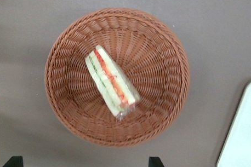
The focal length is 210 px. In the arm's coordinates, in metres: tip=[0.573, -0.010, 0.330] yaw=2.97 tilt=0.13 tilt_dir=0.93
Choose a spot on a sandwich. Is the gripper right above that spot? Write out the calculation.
Sandwich: at (112, 81)
Going straight down, the gripper lands at: (103, 84)
Gap right in the picture ≈ 0.015 m
Gap up in the picture ≈ 0.006 m
Picture right, in the arm's axes = (cos(yaw), sin(yaw)) = (cos(2.97), sin(2.97)) = (-0.985, 0.171)
Picture up, in the arm's axes = (-sin(yaw), cos(yaw)) = (-0.171, -0.985)
Move = gap right * picture right + gap up * picture up = 0.015 * (-0.985, 0.171) + 0.006 * (-0.171, -0.985) = (-0.016, -0.003) m
New position = tip + move = (0.573, -0.010) + (-0.016, -0.003) = (0.557, -0.013) m
Distance to move = sqrt((-0.016)^2 + (-0.003)^2) = 0.016 m
Lined up (within 0.02 m)? 0.016 < 0.02, so yes
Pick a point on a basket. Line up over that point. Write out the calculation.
Basket: at (167, 72)
Going straight down, the gripper lands at: (103, 84)
Gap right in the picture ≈ 0.135 m
Gap up in the picture ≈ 0.006 m
Picture right, in the arm's axes = (cos(yaw), sin(yaw)) = (cos(2.97), sin(2.97)) = (-0.985, 0.171)
Picture up, in the arm's axes = (-sin(yaw), cos(yaw)) = (-0.171, -0.985)
Move = gap right * picture right + gap up * picture up = 0.135 * (-0.985, 0.171) + 0.006 * (-0.171, -0.985) = (-0.134, 0.017) m
New position = tip + move = (0.573, -0.010) + (-0.134, 0.017) = (0.439, 0.007) m
Distance to move = sqrt((-0.134)^2 + 0.017^2) = 0.135 m
Lined up before moving (within 0.02 m)? 0.135 >= 0.02, so no
